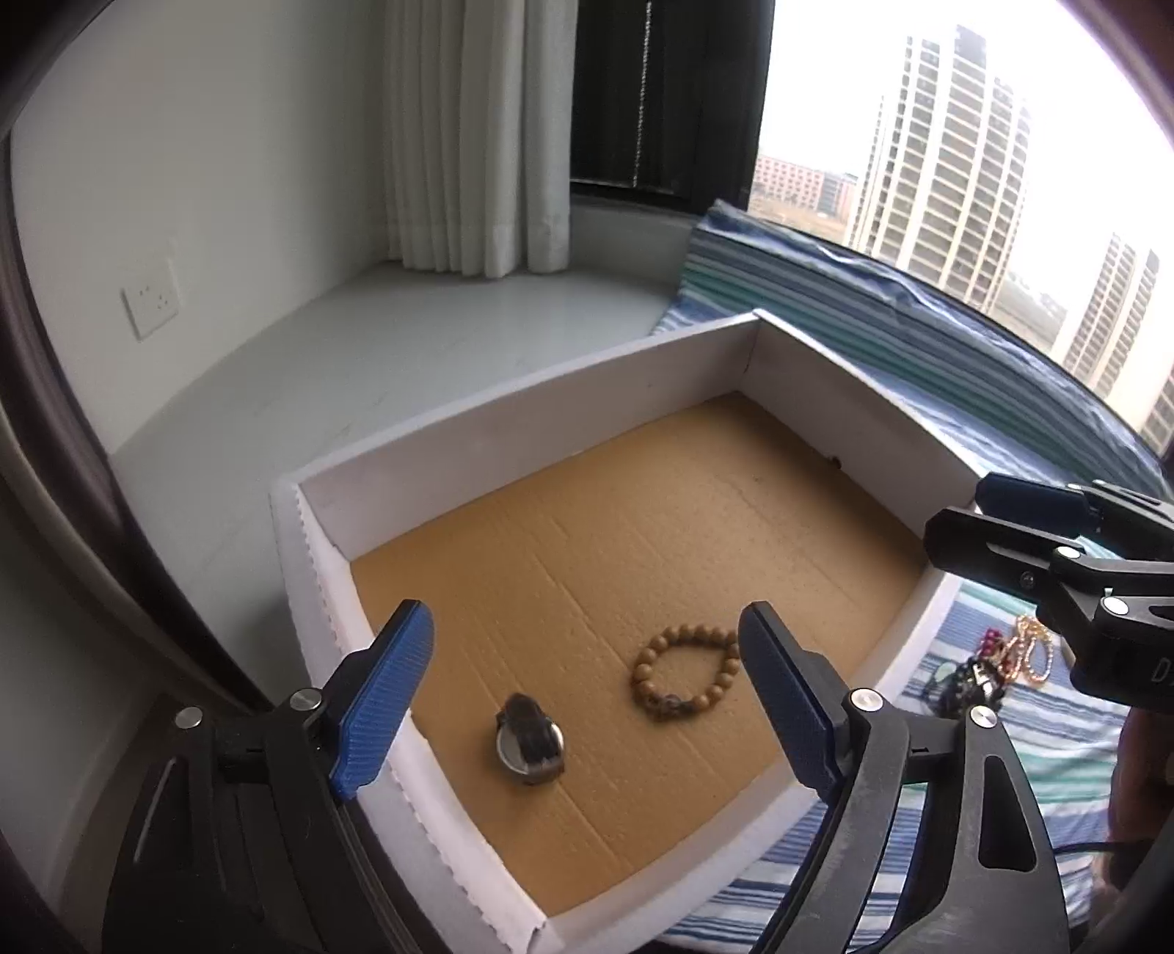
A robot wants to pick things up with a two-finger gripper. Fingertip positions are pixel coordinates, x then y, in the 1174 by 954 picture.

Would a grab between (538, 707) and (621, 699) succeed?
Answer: No

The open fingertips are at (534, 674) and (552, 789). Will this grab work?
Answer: Yes

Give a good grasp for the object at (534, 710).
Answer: [[492, 736], [578, 729]]

